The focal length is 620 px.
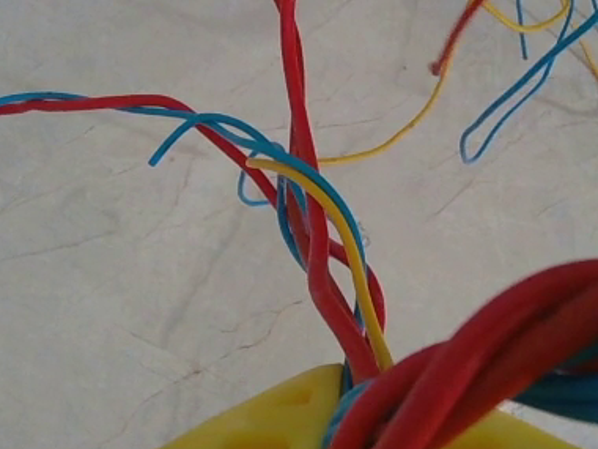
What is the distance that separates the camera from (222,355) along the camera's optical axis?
26.5 cm

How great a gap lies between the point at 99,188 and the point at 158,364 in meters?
0.077

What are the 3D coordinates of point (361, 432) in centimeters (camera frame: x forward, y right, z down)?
(6.2, 0.6, 2.0)

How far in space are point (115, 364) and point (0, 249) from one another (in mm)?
65

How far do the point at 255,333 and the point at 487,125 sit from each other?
0.457ft

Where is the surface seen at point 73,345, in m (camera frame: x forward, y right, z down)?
(0.262, -0.090, 0.048)

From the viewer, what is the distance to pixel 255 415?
79mm

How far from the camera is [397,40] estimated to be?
0.908 ft

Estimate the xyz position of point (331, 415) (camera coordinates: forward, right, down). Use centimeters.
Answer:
(7.8, 0.4, 2.3)

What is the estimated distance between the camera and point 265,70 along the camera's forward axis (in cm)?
27.2

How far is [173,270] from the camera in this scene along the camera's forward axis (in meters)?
0.266

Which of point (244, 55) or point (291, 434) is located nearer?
point (291, 434)

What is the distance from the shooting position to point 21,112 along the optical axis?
10.40 inches

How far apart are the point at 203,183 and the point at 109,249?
4.7 centimetres

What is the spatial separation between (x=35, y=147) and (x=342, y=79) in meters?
0.133

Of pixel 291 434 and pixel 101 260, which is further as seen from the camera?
pixel 101 260

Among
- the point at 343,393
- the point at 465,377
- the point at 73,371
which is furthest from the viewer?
the point at 73,371

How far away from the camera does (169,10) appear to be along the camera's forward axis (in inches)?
10.63

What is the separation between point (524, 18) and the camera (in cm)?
28.2

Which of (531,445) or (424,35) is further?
(424,35)

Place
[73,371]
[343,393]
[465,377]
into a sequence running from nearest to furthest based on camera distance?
[465,377] → [343,393] → [73,371]

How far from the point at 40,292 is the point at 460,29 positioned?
216 mm

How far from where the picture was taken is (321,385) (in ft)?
0.284
